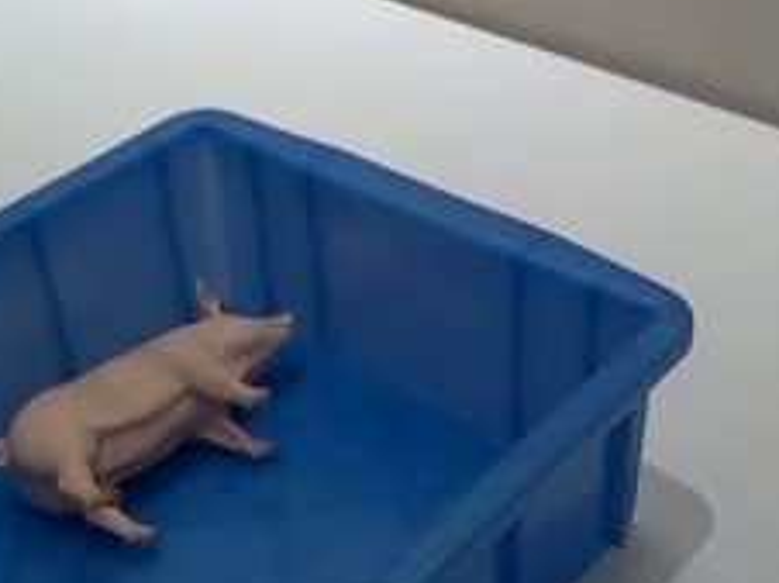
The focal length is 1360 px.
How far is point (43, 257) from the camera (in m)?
0.374
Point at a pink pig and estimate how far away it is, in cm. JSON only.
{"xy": [87, 432], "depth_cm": 35.8}
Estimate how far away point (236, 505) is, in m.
0.378
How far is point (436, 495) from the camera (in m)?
0.382
